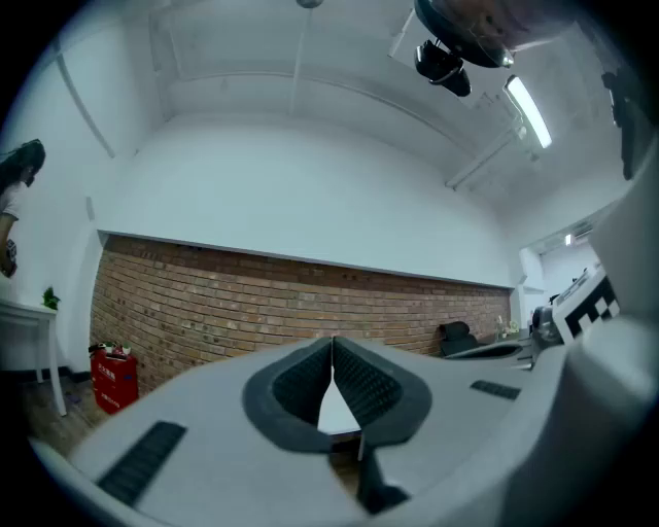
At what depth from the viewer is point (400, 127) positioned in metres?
1.30

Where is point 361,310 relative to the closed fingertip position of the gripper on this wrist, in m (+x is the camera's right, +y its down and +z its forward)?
(0.213, 0.288, 0.940)

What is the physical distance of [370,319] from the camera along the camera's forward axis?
1.04 metres

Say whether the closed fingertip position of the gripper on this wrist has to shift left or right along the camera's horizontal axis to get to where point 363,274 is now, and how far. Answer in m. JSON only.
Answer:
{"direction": "right", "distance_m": 0.243}

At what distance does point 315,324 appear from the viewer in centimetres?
94.7

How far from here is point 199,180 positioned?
88.5 centimetres

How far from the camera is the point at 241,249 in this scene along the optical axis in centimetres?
84.9

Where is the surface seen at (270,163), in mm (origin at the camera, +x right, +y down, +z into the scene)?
(-471, -776, 1057)

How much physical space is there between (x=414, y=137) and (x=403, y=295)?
1.76 m

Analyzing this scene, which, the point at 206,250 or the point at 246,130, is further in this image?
the point at 246,130

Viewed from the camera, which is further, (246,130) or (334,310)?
(246,130)

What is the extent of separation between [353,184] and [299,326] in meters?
1.12

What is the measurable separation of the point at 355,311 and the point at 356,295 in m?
0.11

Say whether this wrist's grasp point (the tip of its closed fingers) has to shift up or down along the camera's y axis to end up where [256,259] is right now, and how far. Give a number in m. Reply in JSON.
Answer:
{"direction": "up", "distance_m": 0.066}

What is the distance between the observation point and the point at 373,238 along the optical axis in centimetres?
106.9

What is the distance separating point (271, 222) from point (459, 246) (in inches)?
68.97

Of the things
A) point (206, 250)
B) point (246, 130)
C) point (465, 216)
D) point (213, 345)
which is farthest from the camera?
point (465, 216)

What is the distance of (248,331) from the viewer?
83.3 centimetres

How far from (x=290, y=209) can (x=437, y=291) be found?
56.53 inches

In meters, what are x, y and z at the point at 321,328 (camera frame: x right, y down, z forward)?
(-0.055, 0.431, 0.948)

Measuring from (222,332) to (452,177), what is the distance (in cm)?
299.5

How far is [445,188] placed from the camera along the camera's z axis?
154.6cm

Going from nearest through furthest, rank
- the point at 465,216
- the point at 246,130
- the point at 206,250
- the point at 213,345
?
the point at 213,345
the point at 206,250
the point at 246,130
the point at 465,216

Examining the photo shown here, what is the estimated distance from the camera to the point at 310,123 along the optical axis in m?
1.30

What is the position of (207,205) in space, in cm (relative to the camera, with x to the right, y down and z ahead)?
(-82.7, -38.1, 85.4)

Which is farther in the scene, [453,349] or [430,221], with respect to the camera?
[430,221]

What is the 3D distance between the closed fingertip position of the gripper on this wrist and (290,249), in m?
0.85
